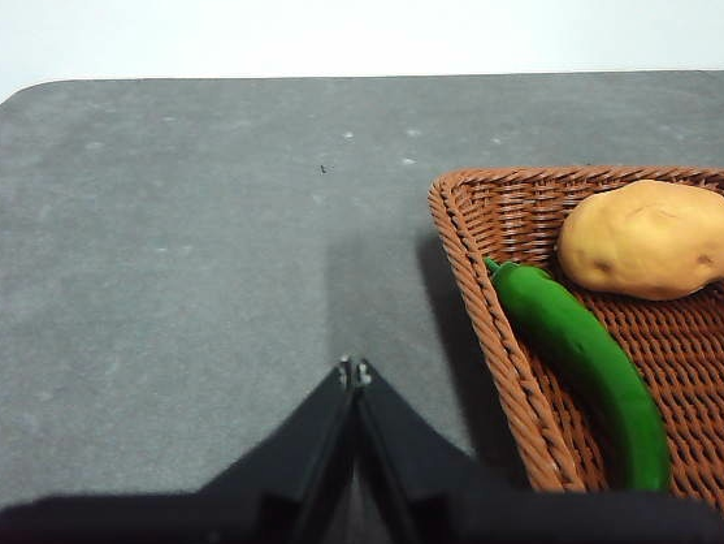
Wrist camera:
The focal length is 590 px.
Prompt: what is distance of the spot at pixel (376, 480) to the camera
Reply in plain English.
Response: Maybe 9.9 cm.

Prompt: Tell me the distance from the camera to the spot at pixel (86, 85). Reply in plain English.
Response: Roughly 69.0 cm from the viewpoint.

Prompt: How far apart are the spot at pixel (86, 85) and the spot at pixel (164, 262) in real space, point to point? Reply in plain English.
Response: Roughly 42.4 cm in a straight line.

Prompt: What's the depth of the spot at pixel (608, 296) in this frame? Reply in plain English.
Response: Close to 33.6 cm.

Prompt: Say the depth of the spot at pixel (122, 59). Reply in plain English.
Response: Looks like 69.9 cm.

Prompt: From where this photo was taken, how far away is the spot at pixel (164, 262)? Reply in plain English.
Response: Estimated at 38.0 cm.

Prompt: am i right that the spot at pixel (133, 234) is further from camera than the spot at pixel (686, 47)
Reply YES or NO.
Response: NO

